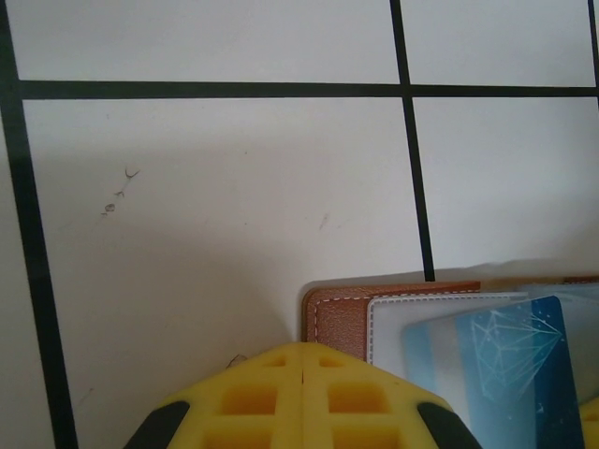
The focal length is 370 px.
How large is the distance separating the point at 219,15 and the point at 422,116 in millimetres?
65

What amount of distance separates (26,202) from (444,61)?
12.1cm

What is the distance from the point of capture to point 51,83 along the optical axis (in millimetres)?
76

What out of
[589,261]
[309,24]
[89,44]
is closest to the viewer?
[89,44]

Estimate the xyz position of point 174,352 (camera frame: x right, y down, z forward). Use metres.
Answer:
(-0.028, 0.029, 0.084)

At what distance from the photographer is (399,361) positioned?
10.2cm

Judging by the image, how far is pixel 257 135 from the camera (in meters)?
0.09

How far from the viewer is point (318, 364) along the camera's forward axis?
0.08 m

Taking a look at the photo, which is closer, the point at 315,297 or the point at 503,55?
the point at 315,297

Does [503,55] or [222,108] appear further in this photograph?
[503,55]

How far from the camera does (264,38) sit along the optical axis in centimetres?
9.5

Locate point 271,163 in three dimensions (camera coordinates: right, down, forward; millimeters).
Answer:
(-7, -16, 95)

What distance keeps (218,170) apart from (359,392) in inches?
2.28

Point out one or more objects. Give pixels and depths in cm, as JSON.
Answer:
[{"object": "held card", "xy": [519, 365], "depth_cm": 10.8}]

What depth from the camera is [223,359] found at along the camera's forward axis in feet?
0.29

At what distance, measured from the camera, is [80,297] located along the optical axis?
7.7cm

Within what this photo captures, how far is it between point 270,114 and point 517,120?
0.09 meters

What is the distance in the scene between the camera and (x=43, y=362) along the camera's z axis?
7.5 cm
